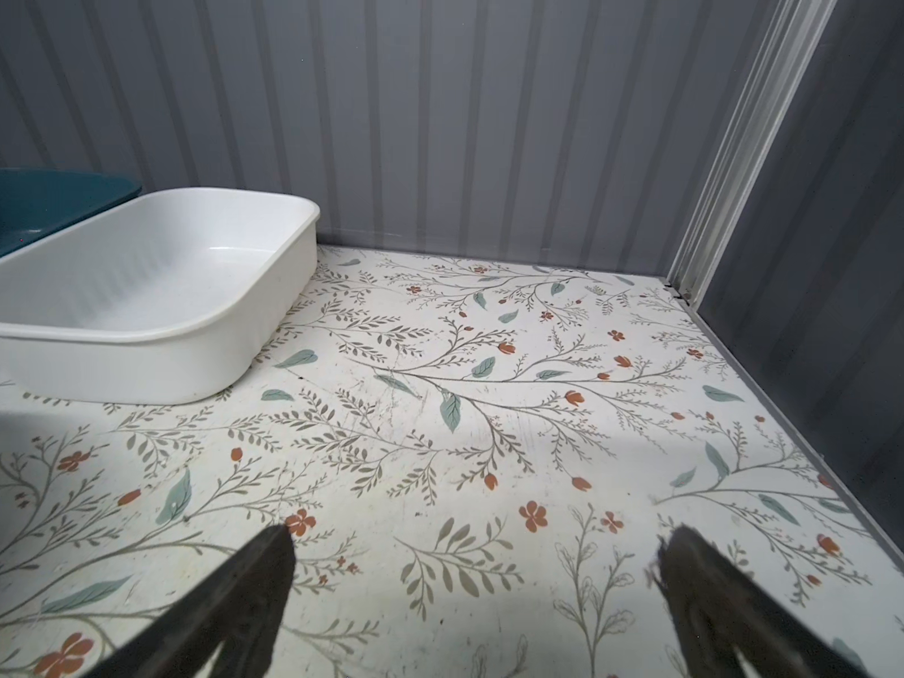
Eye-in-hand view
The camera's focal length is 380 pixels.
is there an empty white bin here Yes.
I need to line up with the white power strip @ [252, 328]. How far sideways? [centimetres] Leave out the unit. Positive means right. No white power strip visible.
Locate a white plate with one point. Not in frame.
